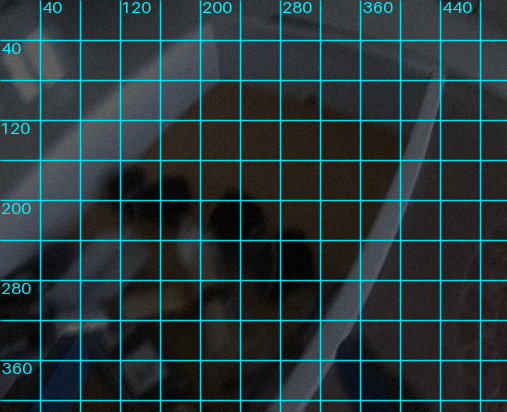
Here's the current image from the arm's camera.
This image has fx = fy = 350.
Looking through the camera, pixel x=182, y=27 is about 1.97 m away.
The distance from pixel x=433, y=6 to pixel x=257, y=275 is 2.53 m.
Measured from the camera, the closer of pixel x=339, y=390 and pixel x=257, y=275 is pixel x=339, y=390.
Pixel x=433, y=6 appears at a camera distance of 1.91 m.
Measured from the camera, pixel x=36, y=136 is 1.48 m away.
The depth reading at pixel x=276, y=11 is 1.93 m.
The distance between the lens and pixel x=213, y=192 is 0.38 m.
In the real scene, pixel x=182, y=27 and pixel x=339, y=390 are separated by 2.20 m, point to point.
